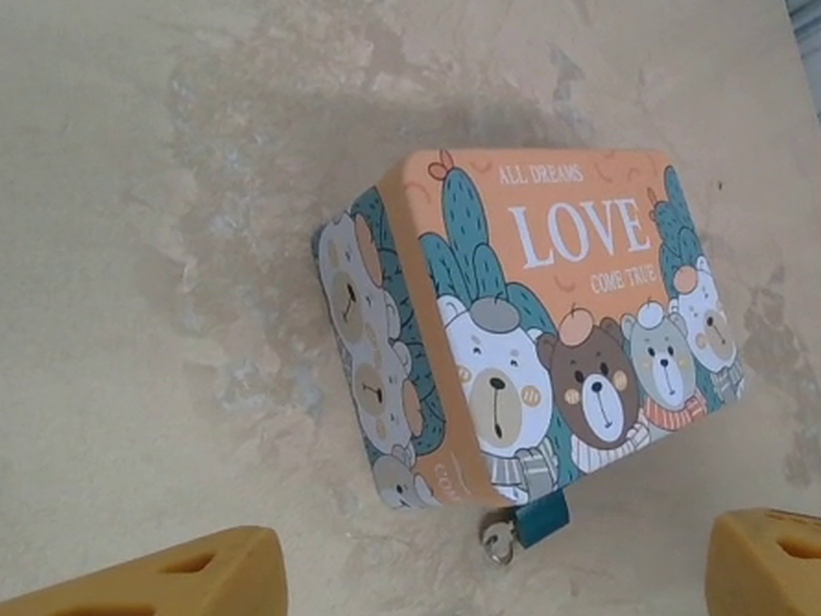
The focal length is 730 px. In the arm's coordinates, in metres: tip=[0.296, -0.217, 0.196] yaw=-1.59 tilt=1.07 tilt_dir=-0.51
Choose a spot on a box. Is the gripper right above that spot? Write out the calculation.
Box: pixel (547, 294)
Going straight down, the gripper lands at: (112, 593)
Offset right in the picture: about 0.116 m
Offset up in the picture: about 0.109 m
Picture right, in the arm's axes = (cos(yaw), sin(yaw)) = (cos(-1.59), sin(-1.59)) = (-0.019, -1.000)
Picture up, in the arm's axes = (-sin(yaw), cos(yaw)) = (1.000, -0.019)
Move = offset right * picture right + offset up * picture up = 0.116 * (-0.019, -1.000) + 0.109 * (1.000, -0.019) = (0.107, -0.118) m
New position = tip + move = (0.296, -0.217) + (0.107, -0.118) = (0.403, -0.335) m
Distance to move = sqrt(0.107^2 + (-0.118)^2) = 0.159 m
Lined up (within 0.02 m)? 0.159 >= 0.02, so no
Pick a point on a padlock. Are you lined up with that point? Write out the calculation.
Padlock: pixel (539, 517)
Going straight down, the gripper lands at: (112, 593)
Offset right in the picture: about 0.168 m
Offset up in the picture: about 0.037 m
Picture right, in the arm's axes = (cos(yaw), sin(yaw)) = (cos(-1.59), sin(-1.59)) = (-0.019, -1.000)
Picture up, in the arm's axes = (-sin(yaw), cos(yaw)) = (1.000, -0.019)
Move = offset right * picture right + offset up * picture up = 0.168 * (-0.019, -1.000) + 0.037 * (1.000, -0.019) = (0.034, -0.169) m
New position = tip + move = (0.296, -0.217) + (0.034, -0.169) = (0.330, -0.386) m
Distance to move = sqrt(0.034^2 + (-0.169)^2) = 0.172 m
Lined up (within 0.02 m)? 0.172 >= 0.02, so no
